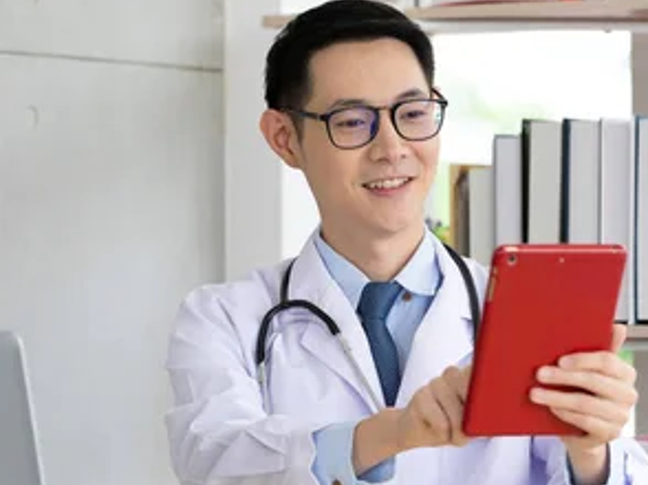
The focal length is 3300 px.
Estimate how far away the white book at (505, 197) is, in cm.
519.1
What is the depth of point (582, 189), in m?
5.094
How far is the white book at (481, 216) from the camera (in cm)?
524.2
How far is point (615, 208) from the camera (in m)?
5.071
